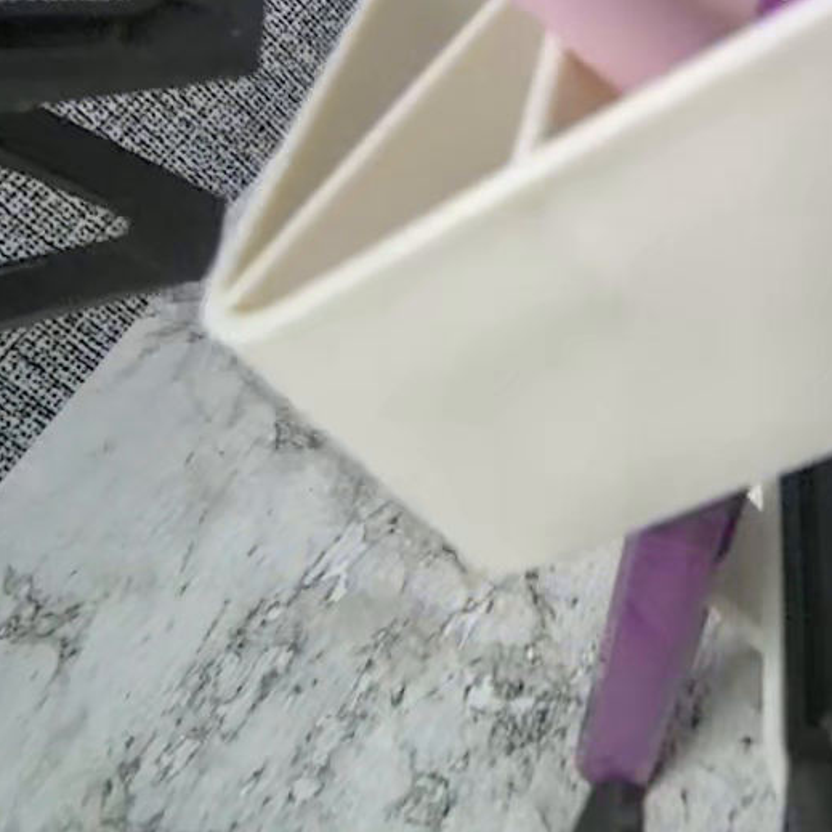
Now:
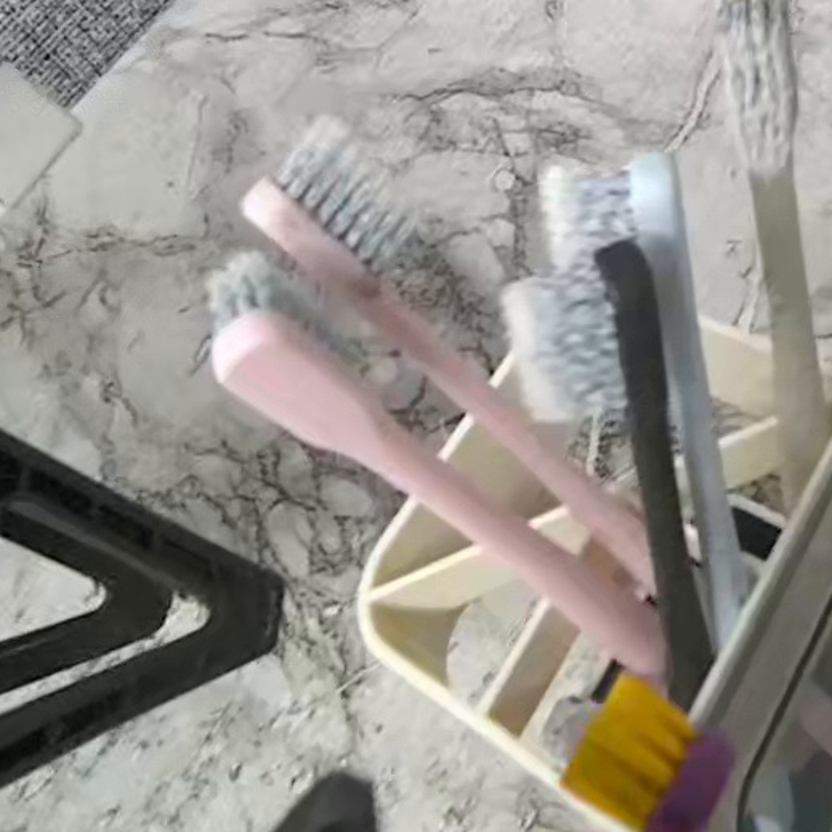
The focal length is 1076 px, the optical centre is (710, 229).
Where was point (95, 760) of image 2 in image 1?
[242, 719]
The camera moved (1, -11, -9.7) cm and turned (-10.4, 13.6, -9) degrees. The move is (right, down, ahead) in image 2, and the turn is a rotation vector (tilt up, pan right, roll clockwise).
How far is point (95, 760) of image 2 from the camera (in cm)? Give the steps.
In image 1: (242, 719)
Lens distortion: small, but non-square pixels can throw off triangulation
Estimated depth ≈ 33.1 cm
